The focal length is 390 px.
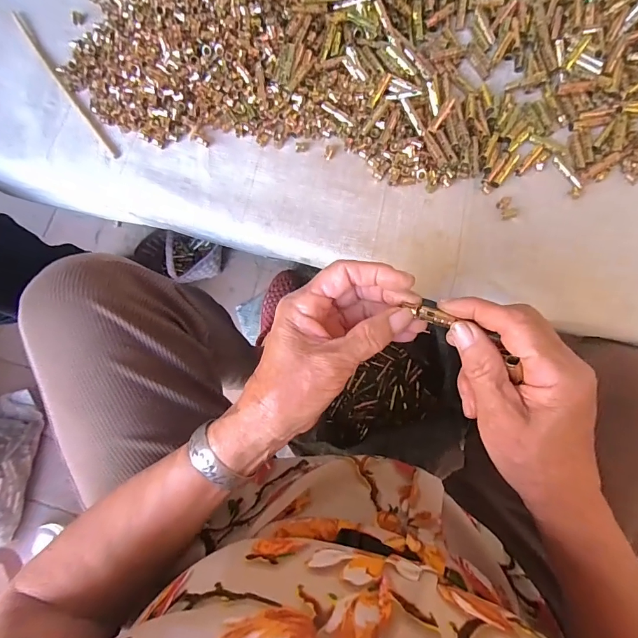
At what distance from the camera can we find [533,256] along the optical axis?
36.7cm

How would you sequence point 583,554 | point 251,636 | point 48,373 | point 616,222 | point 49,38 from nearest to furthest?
point 251,636
point 583,554
point 48,373
point 616,222
point 49,38

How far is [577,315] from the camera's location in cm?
35.8

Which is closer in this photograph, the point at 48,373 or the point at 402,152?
the point at 48,373

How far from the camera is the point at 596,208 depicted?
0.384 metres

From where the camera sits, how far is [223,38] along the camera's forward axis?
14.79 inches

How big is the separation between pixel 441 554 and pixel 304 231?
0.936 ft

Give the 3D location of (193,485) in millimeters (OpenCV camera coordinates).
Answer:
(-84, 111, 263)

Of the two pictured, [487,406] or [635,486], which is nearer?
[487,406]

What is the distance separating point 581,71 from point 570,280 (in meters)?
0.226

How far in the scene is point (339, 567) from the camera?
213mm

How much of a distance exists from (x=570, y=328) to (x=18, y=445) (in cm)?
88.8

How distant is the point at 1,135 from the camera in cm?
39.3

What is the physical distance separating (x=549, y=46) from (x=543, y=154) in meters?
0.122

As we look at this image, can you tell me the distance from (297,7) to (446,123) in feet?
0.620

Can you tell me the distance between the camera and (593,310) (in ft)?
1.173

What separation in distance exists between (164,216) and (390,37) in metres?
0.298

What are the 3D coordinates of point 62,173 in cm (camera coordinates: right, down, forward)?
(-26.3, -14.9, 39.7)

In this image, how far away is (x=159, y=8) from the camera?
382 millimetres

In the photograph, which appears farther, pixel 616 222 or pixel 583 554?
pixel 616 222

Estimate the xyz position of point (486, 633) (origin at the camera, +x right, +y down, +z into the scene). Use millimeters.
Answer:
(82, 154, 196)

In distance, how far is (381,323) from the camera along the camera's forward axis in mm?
252

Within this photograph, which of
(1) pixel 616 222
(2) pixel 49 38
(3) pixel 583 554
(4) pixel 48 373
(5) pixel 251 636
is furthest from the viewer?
(2) pixel 49 38
